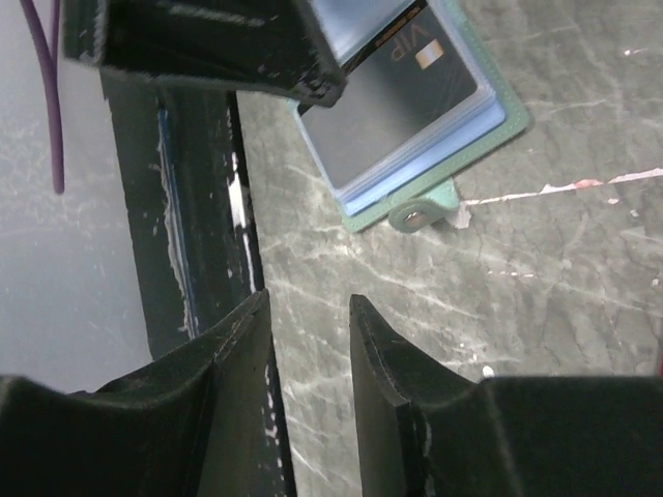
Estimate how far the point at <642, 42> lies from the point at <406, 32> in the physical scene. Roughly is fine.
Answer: 10 centimeters
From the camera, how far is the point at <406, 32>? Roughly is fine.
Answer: 21 centimeters
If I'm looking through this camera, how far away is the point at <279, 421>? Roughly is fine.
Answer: 30 centimeters
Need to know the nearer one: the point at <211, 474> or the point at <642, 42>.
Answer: the point at <211, 474>
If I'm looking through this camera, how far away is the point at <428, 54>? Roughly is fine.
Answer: 21 centimeters
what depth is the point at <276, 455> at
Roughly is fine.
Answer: 30 centimeters
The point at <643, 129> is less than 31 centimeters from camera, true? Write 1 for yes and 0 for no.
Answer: 1
